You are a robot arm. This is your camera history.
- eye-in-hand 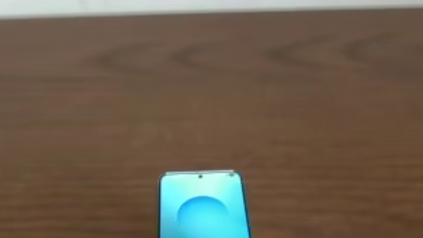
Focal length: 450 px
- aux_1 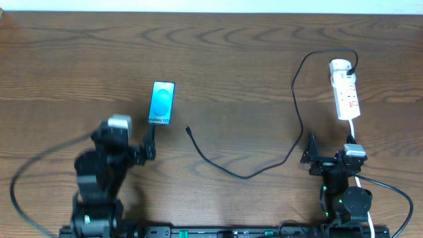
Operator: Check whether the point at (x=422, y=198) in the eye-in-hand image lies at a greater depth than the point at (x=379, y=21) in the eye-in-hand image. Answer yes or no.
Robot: no
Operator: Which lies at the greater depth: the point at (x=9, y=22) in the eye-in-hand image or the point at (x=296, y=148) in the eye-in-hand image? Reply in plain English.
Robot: Of the point at (x=9, y=22) in the eye-in-hand image and the point at (x=296, y=148) in the eye-in-hand image, the more remote from the camera is the point at (x=9, y=22) in the eye-in-hand image.
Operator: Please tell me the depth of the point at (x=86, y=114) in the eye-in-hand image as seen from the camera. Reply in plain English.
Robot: The range from the camera to the point at (x=86, y=114) in the eye-in-hand image is 43.5cm.
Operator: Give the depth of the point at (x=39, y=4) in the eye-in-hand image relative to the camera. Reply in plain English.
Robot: The distance from the camera to the point at (x=39, y=4) in the eye-in-hand image is 56.5cm.
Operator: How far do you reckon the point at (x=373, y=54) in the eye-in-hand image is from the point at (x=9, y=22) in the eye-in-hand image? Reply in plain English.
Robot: Taking depth into account, the point at (x=373, y=54) in the eye-in-hand image and the point at (x=9, y=22) in the eye-in-hand image are 44.2cm apart.
